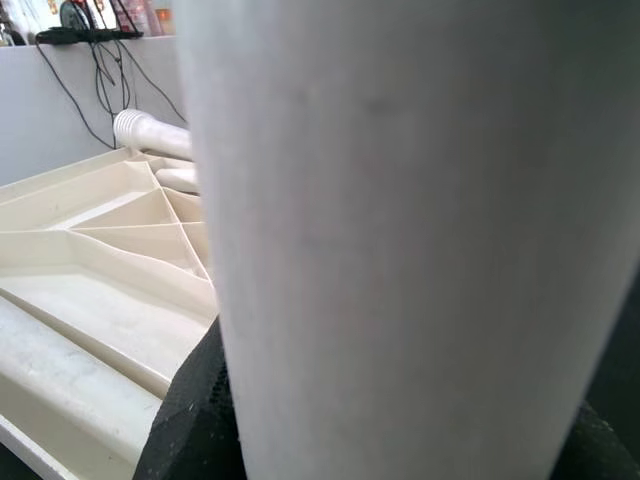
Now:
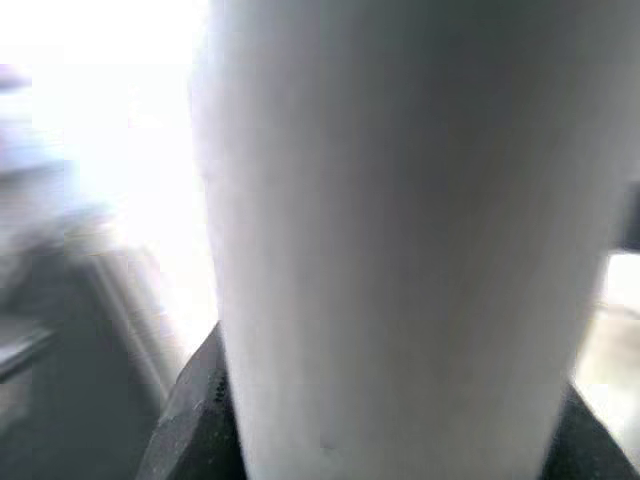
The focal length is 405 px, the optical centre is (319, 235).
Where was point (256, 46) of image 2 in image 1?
out of view
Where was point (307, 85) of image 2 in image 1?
out of view
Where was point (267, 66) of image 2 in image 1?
out of view
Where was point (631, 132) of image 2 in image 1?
out of view
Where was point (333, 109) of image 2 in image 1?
out of view
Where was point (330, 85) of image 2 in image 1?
out of view
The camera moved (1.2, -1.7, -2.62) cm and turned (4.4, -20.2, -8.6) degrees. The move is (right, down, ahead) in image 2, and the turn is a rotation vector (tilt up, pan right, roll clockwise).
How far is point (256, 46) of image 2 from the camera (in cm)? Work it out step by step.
Match in image 1: out of view, so can't triangulate
Estimated depth ≈ 3.9 cm
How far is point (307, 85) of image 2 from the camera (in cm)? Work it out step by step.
Match in image 1: out of view, so can't triangulate
Estimated depth ≈ 3.9 cm
